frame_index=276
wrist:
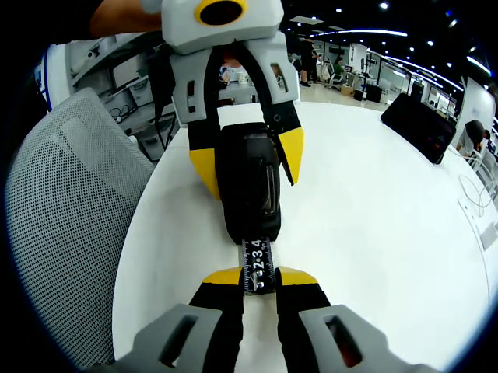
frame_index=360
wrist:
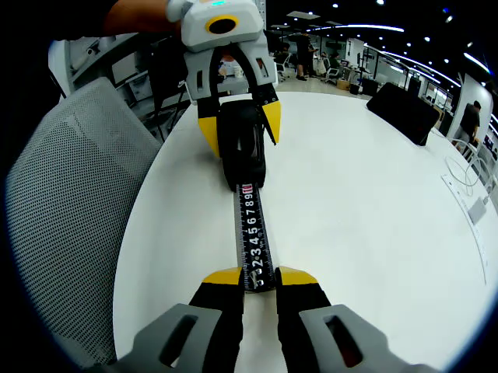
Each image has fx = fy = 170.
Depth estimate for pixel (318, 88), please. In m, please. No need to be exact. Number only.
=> 3.07
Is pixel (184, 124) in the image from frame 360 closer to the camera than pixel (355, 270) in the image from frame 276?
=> No
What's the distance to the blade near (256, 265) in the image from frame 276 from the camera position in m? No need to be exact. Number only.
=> 0.12
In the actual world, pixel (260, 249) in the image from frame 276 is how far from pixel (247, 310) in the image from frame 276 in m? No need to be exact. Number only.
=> 0.05
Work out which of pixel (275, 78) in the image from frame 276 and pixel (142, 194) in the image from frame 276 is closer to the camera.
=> pixel (275, 78) in the image from frame 276
